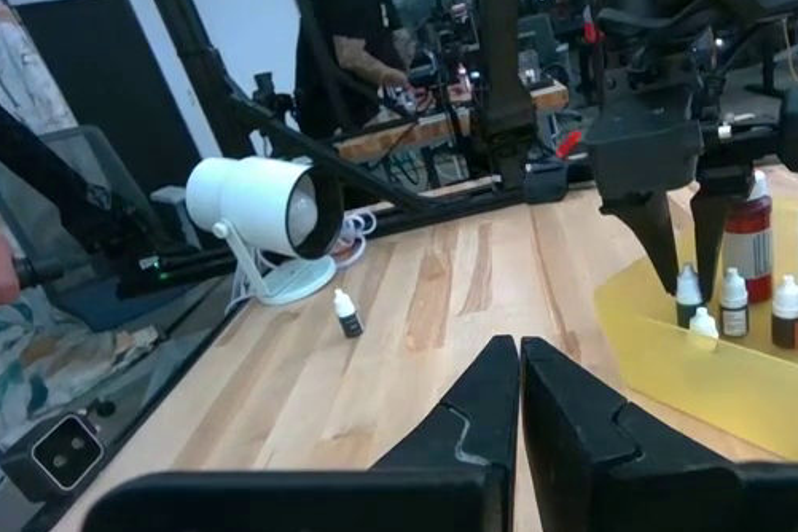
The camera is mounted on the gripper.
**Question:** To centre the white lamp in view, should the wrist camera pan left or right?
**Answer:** left

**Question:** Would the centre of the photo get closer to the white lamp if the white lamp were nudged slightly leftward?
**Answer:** no

